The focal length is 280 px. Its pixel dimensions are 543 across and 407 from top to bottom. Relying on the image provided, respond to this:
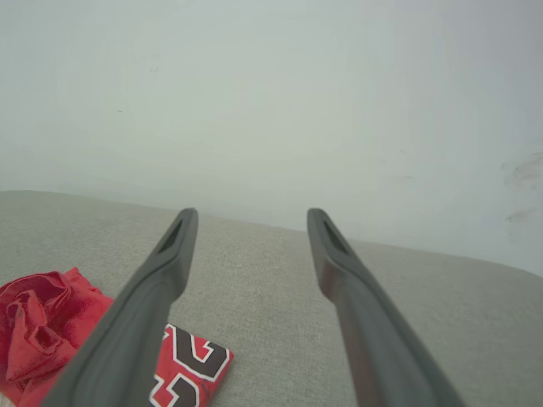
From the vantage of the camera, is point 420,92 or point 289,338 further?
point 420,92

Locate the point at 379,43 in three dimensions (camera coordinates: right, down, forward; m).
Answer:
(0.183, -0.275, 0.479)

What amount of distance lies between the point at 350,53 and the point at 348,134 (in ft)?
0.47

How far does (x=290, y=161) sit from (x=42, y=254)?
1.493ft

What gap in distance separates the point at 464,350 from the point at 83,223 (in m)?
0.54

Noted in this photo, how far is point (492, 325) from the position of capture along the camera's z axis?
0.30 metres

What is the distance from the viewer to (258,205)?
2.098 feet

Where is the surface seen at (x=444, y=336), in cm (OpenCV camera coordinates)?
(17.3, 13.3, 28.6)

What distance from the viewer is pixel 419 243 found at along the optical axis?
59.5 centimetres

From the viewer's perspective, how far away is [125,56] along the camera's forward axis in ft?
1.90

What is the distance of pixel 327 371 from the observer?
0.24 meters

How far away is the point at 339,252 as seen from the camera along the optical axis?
0.09 metres

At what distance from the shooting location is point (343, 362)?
248 mm

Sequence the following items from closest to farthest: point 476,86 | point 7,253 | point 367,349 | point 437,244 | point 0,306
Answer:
point 367,349, point 0,306, point 7,253, point 476,86, point 437,244

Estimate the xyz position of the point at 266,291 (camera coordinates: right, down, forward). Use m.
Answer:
(-0.007, 0.100, 0.319)

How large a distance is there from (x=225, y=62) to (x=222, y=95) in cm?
6.2

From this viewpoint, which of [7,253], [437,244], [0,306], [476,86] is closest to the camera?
[0,306]

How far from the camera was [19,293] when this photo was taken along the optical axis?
0.21 metres

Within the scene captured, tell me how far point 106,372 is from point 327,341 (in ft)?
0.81

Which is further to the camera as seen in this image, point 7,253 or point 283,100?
point 283,100

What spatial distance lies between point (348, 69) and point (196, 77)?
0.30m

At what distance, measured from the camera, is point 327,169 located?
579mm

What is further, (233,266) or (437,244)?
(437,244)
